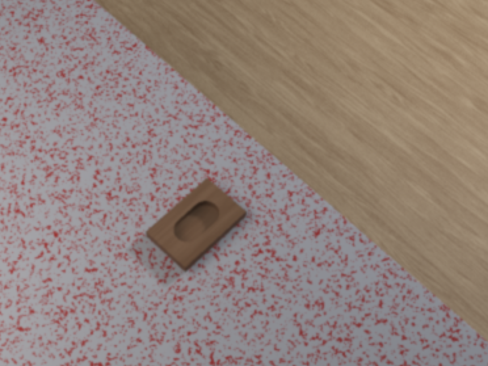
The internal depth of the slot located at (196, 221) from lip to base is 0.5 inches.
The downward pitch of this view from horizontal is 61°.
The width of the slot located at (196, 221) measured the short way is 1.5 inches.
